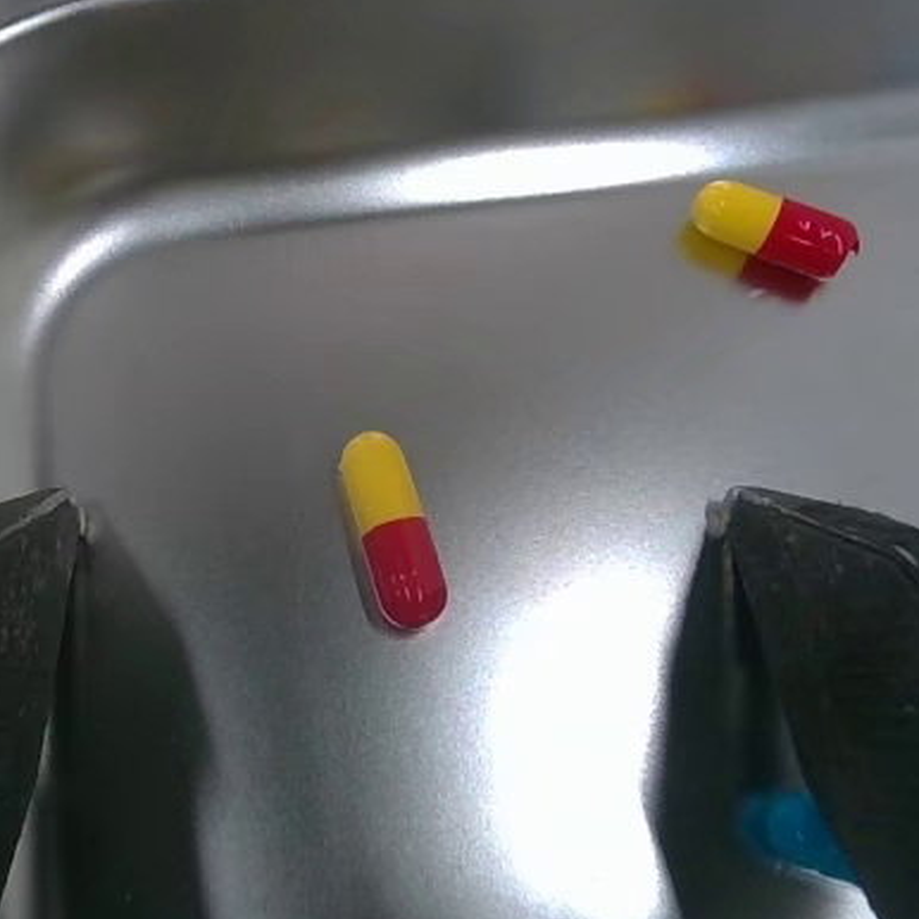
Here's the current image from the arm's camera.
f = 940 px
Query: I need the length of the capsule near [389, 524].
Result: 22 millimeters
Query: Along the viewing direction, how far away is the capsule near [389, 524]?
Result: 99 millimeters
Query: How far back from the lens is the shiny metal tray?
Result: 116 millimeters
